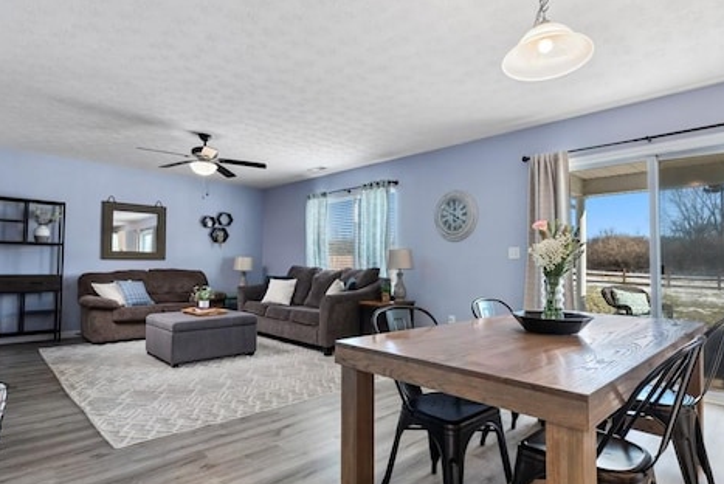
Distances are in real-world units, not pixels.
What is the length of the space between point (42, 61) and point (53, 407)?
243 cm

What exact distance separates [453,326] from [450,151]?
3460 mm

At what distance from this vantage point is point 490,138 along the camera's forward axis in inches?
186

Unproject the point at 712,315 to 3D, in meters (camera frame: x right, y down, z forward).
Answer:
(2.84, 0.60, 3.23)

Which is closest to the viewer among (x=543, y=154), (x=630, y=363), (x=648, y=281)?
(x=630, y=363)

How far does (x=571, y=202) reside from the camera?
4019mm

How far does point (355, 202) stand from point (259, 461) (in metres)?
4.46

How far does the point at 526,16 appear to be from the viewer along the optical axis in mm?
2474

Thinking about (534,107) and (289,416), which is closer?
(289,416)

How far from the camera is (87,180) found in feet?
21.3

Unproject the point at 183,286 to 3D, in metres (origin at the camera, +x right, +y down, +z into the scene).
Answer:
(-2.75, 0.72, 6.91)

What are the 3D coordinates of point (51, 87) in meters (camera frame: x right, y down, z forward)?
(-2.46, -1.21, 3.77)

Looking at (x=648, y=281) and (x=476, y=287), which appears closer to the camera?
(x=648, y=281)

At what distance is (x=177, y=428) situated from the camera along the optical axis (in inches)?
107

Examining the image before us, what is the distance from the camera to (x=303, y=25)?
2.67 meters

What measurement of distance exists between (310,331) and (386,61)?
10.4 feet

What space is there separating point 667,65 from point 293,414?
358 centimetres

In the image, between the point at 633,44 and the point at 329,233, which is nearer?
the point at 633,44

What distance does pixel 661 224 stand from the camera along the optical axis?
348cm

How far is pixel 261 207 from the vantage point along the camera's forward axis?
328 inches

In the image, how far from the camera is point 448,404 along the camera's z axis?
5.98 ft

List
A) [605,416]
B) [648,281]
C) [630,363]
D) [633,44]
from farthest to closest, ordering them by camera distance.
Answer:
[648,281], [633,44], [630,363], [605,416]

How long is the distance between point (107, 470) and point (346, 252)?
454 cm
